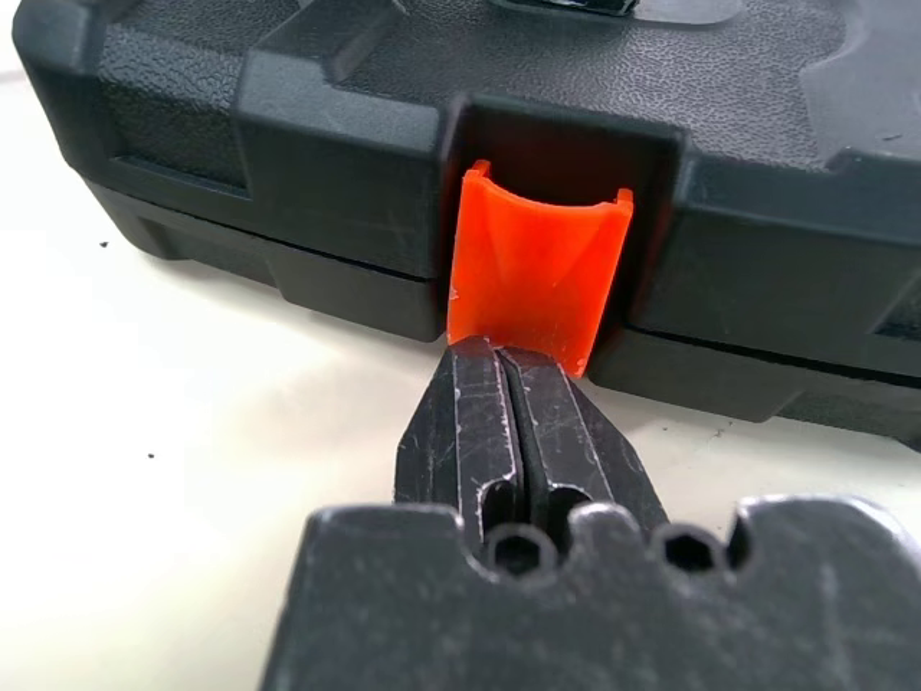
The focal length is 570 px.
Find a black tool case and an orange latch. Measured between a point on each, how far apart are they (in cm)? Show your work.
Black tool case: at (285, 144), depth ~ 9.2 cm
Orange latch: at (533, 274), depth ~ 9.1 cm
Difference in the image plane ~ 4.5 cm
Depth difference = 9.2 - 9.1 = 0.1 cm
Distance = sqrt(difference in the image plane**2 + depth difference**2) = sqrt(4.5**2 + 0.1**2) = 4.5 cm
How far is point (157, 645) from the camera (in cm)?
10.1
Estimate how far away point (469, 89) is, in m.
0.087
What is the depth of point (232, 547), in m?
0.111
